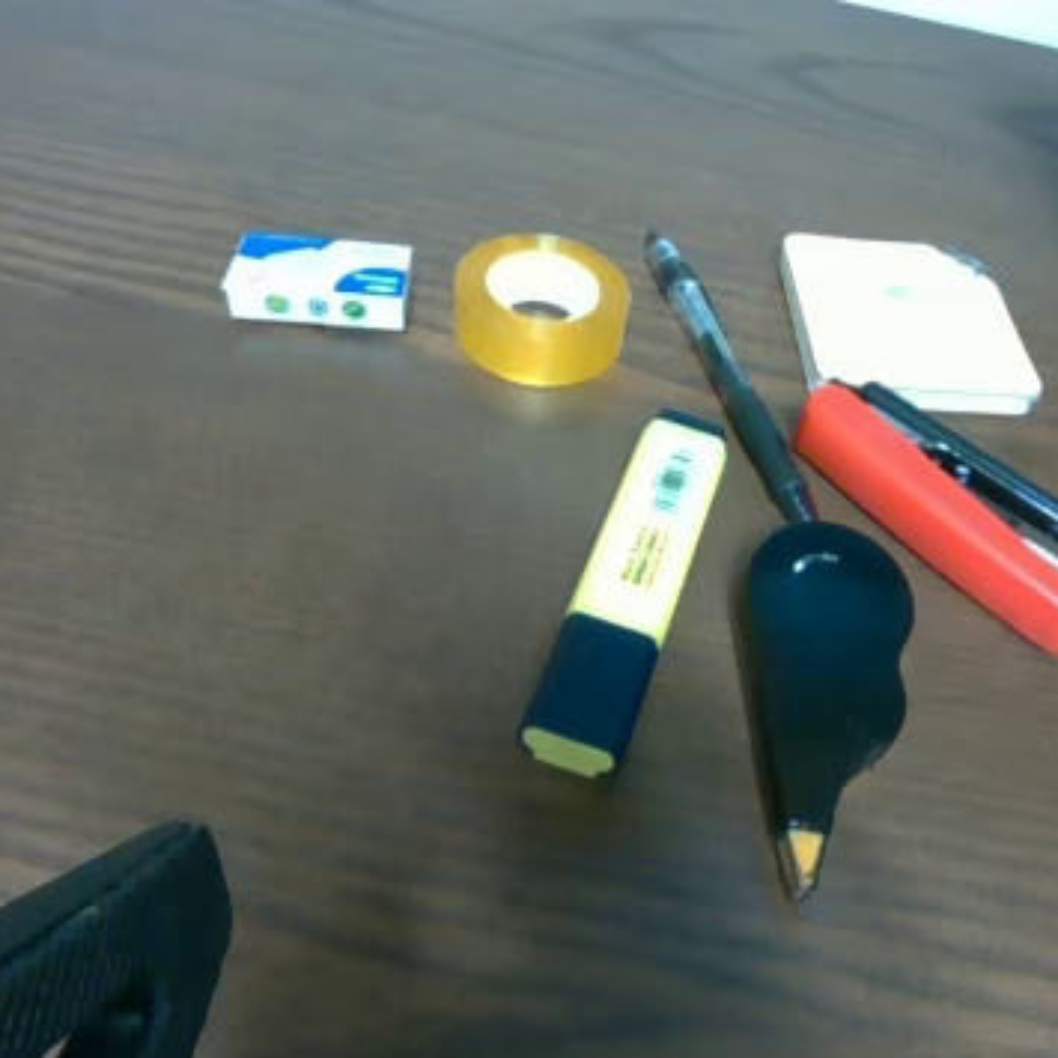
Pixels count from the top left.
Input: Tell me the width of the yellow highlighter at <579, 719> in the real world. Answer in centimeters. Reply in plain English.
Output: Just about 2.4cm.
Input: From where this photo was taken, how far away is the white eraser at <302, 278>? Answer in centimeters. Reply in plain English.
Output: I'd say 29.3cm.
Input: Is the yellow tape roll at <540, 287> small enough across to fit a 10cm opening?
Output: Yes
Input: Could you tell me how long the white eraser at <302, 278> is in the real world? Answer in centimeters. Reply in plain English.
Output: It's about 5.3cm long.
